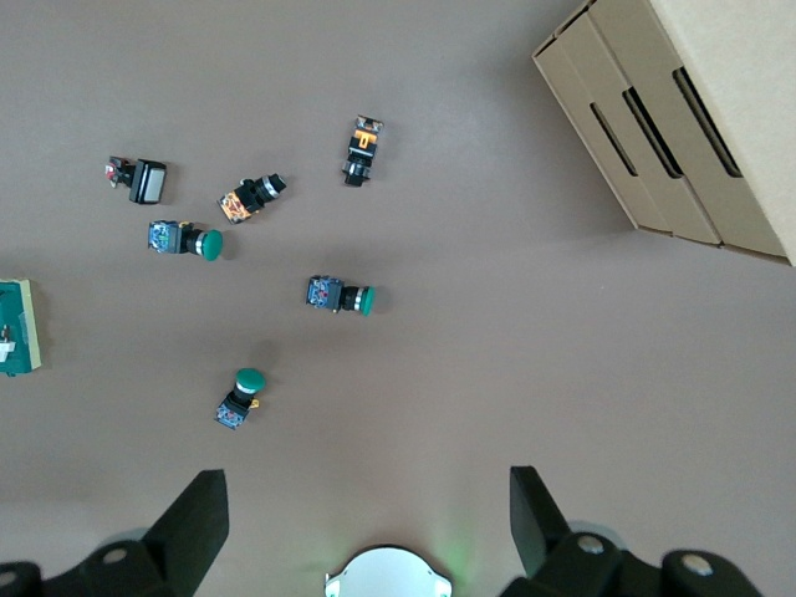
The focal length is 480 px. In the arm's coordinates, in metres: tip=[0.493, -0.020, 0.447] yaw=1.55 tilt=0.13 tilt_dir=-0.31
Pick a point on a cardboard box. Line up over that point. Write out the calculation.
Cardboard box: at (656, 106)
Spot straight below the gripper: (402, 261)
Offset right in the image ≈ 0.204 m
Offset up in the image ≈ 0.153 m
Image right, in the arm's axes = (cos(yaw), sin(yaw)) = (cos(1.55), sin(1.55)) = (0.021, 1.000)
Image up, in the arm's axes = (-sin(yaw), cos(yaw)) = (-1.000, 0.021)
Move = offset right × image right + offset up × image up = 0.204 × (0.021, 1.000) + 0.153 × (-1.000, 0.021) = (-0.149, 0.207) m
New position = tip + move = (0.493, -0.020) + (-0.149, 0.207) = (0.344, 0.187) m
Distance to move = √((-0.149)² + 0.207²) = 0.255 m
Lined up to begin with (within 0.02 m)? 0.255 ≥ 0.02, so no
